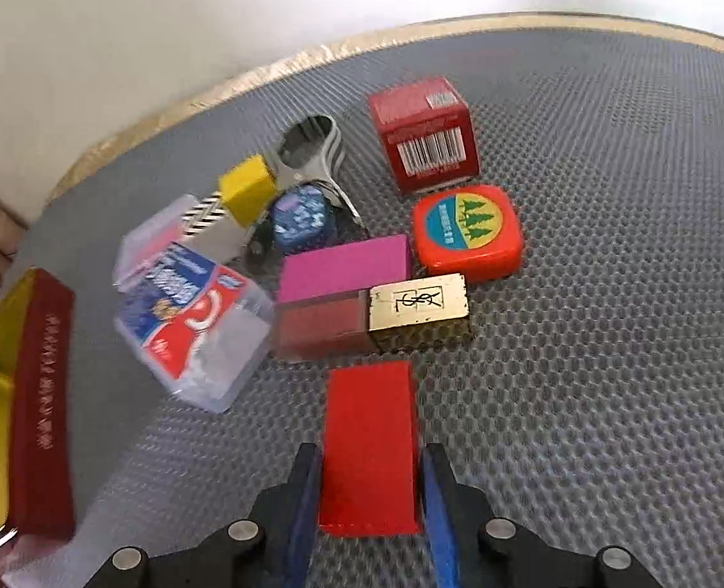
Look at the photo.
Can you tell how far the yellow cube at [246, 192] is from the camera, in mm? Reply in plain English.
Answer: Somewhere near 213 millimetres.
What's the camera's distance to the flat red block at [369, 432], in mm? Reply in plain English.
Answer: Maybe 114 millimetres.
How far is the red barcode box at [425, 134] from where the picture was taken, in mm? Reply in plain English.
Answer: Roughly 182 millimetres.
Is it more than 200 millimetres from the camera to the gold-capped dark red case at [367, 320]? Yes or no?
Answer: no
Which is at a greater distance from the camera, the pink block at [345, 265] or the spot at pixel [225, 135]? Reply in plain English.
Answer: It would be the spot at pixel [225, 135].
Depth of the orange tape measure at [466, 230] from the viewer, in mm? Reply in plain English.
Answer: It's roughly 164 millimetres from the lens.
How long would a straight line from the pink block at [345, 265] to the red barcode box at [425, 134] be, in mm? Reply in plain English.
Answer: I get 78 millimetres.
